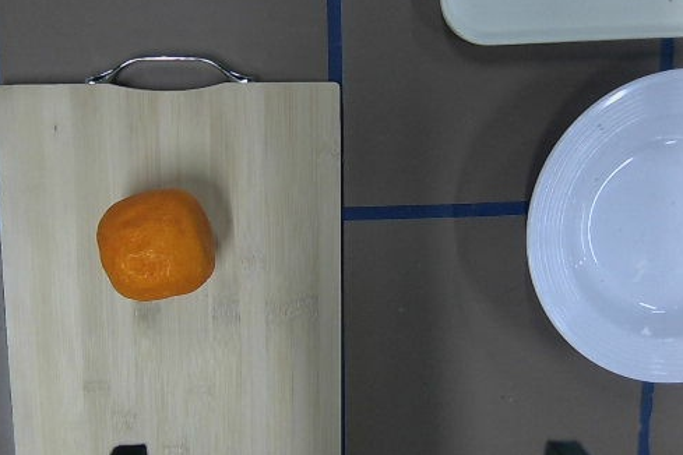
Question: What's the minimum gripper opening that fits around the orange @ x=157, y=246? (in centimeters) Return JSON.
Answer: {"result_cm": 7.4}

Question: Report the depth value at the orange @ x=157, y=246. (in centimeters) Return JSON.
Answer: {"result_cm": 40.5}

